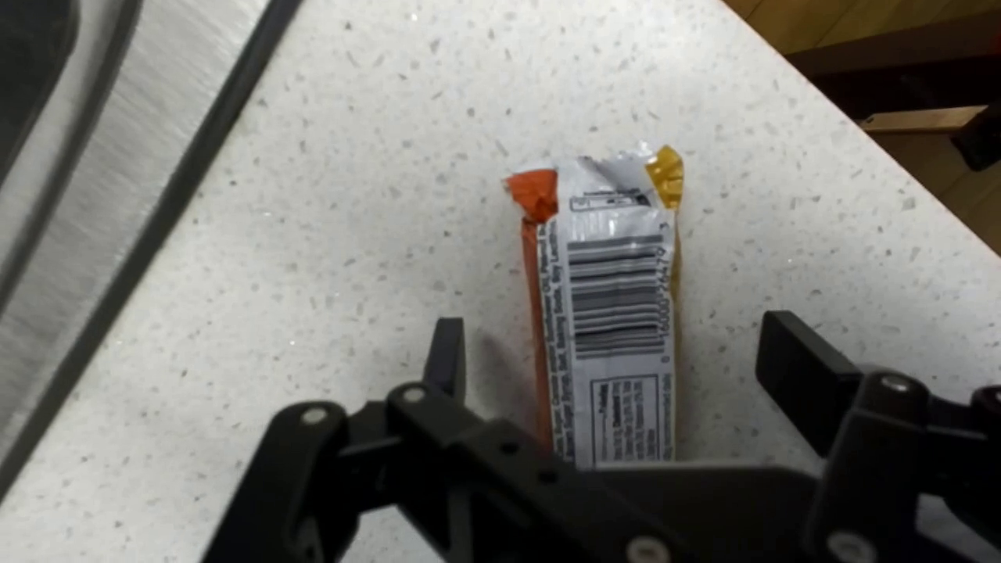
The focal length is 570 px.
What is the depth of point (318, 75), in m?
0.159
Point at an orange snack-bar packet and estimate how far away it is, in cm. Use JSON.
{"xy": [599, 224], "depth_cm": 14.3}
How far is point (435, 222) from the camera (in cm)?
16.9
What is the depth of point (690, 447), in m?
0.186
